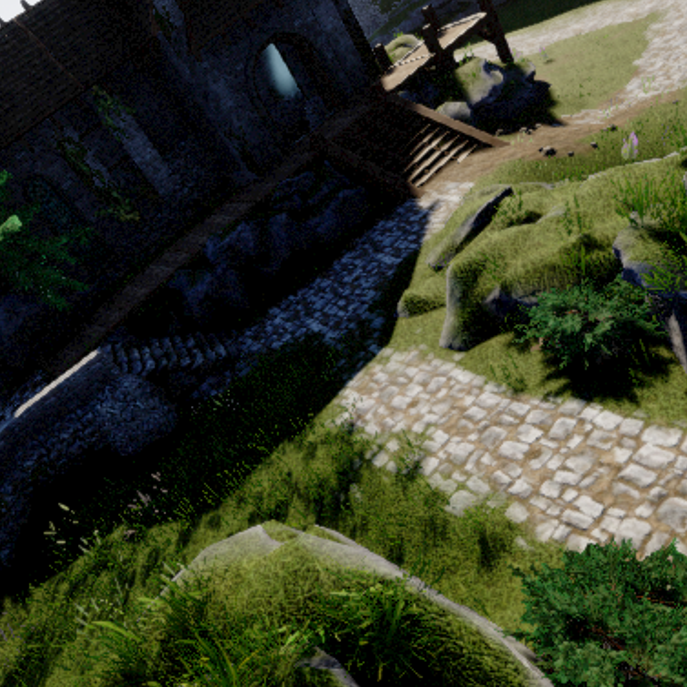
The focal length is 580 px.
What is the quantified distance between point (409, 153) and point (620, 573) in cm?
1597

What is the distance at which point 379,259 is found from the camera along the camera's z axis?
53.3 ft

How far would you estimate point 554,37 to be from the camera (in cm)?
2979

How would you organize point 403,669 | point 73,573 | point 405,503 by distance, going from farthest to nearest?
point 73,573, point 405,503, point 403,669

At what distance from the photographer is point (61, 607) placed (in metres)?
11.6

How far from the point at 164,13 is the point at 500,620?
66.6ft

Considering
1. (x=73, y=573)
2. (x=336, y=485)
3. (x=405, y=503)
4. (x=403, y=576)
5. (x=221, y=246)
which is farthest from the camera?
(x=221, y=246)

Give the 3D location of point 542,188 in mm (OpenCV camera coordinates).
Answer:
(4720, -3731, 14439)

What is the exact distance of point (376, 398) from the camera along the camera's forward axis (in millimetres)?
11477

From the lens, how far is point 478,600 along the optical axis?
667 cm

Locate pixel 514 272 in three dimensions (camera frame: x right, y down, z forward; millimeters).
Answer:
(3064, -1292, 10846)

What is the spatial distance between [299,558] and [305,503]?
15.2 ft

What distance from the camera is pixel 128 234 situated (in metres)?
22.5

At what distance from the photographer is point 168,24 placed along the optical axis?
1918 centimetres

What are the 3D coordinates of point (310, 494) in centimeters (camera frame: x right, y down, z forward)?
(-63, 274, 1056)

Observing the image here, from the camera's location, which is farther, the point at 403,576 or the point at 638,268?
the point at 638,268

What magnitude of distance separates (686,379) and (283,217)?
42.3 feet

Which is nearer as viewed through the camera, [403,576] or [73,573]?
[403,576]

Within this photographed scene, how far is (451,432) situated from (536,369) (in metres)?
1.71

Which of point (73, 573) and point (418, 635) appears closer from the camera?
point (418, 635)

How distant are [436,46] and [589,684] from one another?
861 inches

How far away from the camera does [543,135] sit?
19.0 metres

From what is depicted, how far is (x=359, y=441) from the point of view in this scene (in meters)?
10.0
